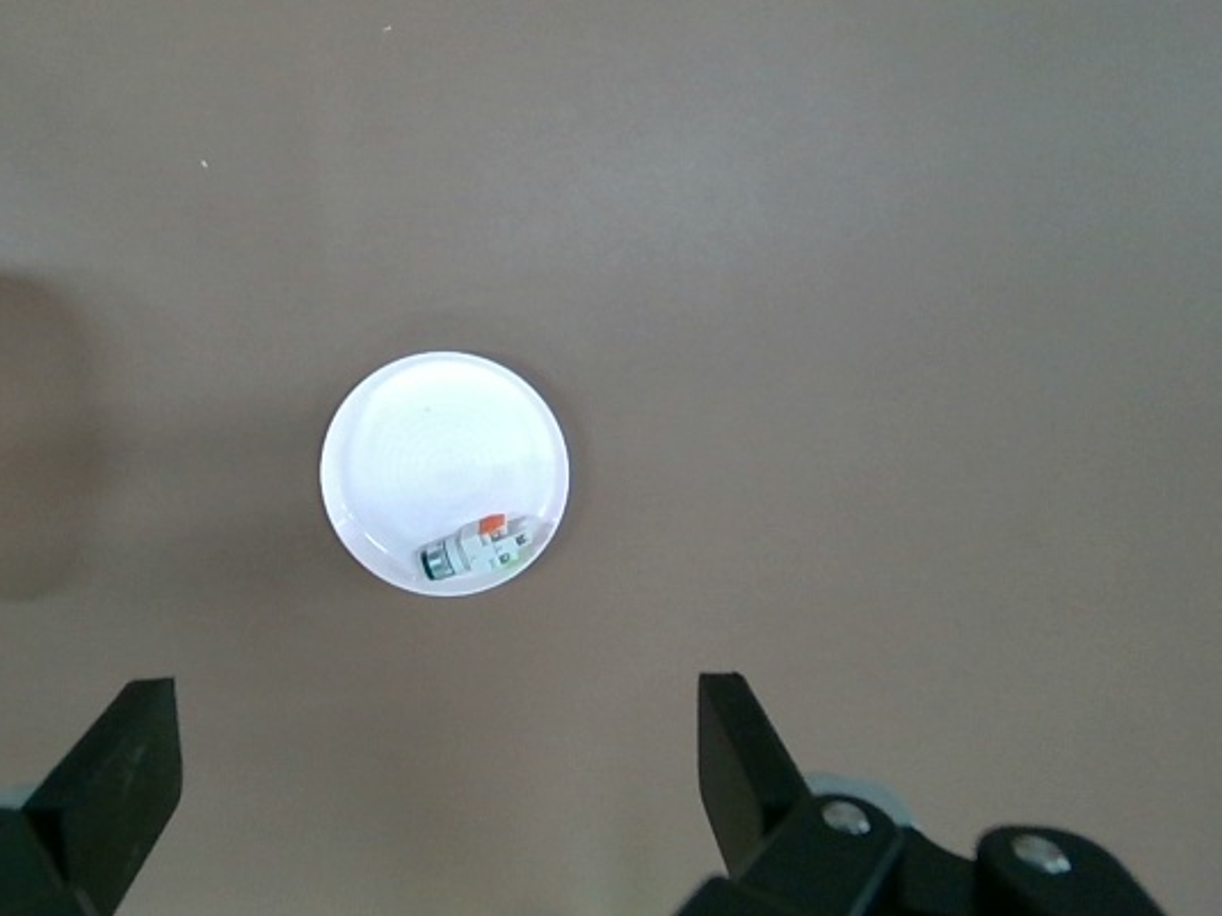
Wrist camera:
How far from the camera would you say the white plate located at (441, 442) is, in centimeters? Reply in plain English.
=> Relative to the camera, the white plate located at (441, 442) sits at a depth of 66.9 centimeters.
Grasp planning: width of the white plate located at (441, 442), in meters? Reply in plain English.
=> The white plate located at (441, 442) is approximately 0.184 meters in width.
